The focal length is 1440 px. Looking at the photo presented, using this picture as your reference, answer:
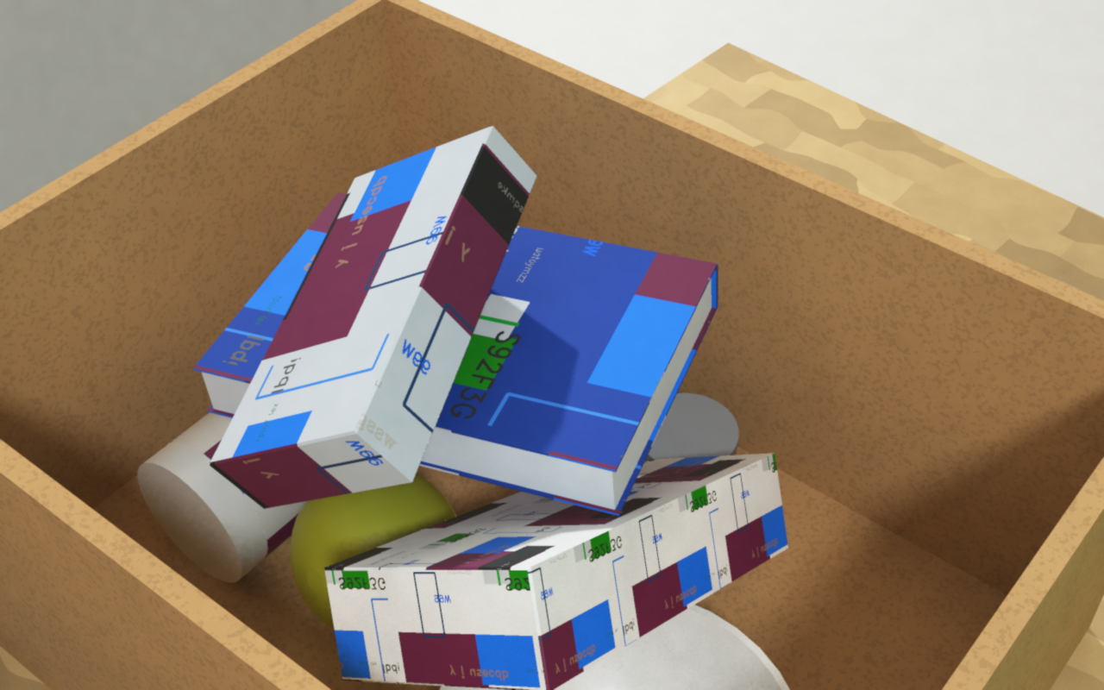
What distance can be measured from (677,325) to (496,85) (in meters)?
0.175

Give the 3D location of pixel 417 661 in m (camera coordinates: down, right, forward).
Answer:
(0.105, -0.045, 0.481)

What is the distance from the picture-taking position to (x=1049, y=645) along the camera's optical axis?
1.685 feet

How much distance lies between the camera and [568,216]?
2.236ft

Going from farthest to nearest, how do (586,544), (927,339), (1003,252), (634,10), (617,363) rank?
(634,10) > (1003,252) > (927,339) > (617,363) > (586,544)

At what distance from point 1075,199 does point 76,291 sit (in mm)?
1592

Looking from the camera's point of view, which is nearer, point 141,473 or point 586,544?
point 586,544

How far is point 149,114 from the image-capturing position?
1070 millimetres

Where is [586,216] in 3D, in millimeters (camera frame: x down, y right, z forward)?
(-60, 16, 674)

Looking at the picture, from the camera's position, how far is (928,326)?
575mm

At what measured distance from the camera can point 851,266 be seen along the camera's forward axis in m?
0.583

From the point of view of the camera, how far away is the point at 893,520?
655 mm

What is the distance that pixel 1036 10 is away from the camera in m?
2.248

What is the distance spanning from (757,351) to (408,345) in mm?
213

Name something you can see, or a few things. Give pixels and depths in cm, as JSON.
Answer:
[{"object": "box", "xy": [552, 578], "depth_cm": 46.0}]

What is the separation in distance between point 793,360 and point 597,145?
12.9cm

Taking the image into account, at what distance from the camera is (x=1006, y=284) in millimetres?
538

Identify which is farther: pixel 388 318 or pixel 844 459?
pixel 844 459
